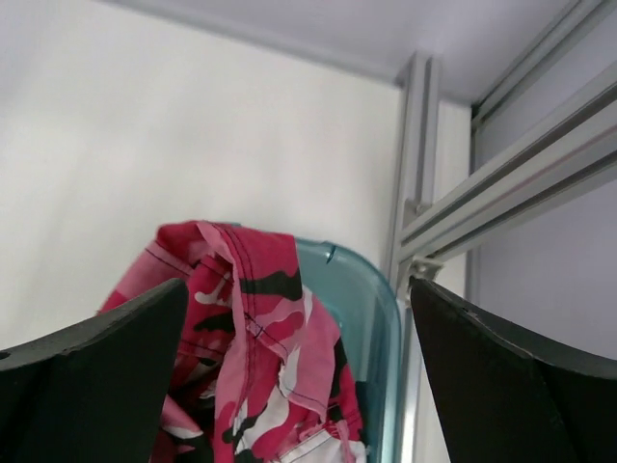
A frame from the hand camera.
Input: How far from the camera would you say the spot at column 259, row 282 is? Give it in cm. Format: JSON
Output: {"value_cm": 23.8}
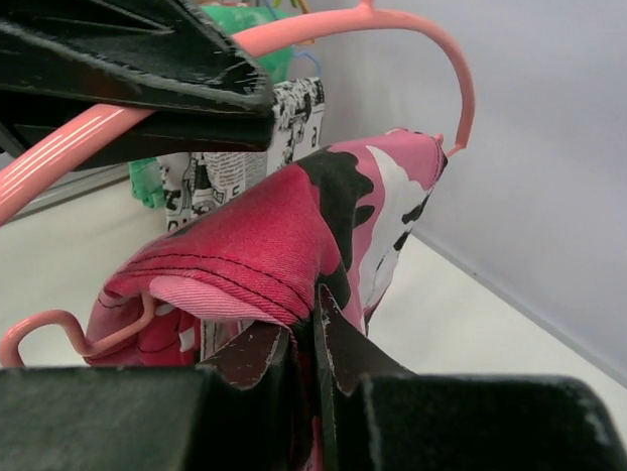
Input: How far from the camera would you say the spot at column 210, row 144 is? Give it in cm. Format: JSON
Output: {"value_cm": 11.2}
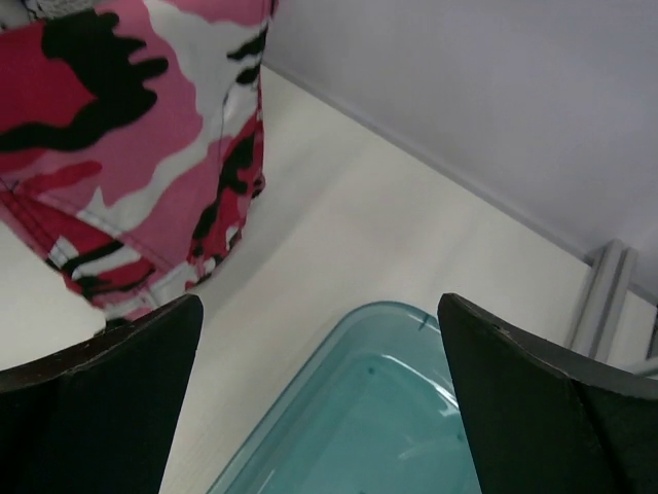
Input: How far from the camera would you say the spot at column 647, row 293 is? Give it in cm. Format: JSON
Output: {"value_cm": 63.7}
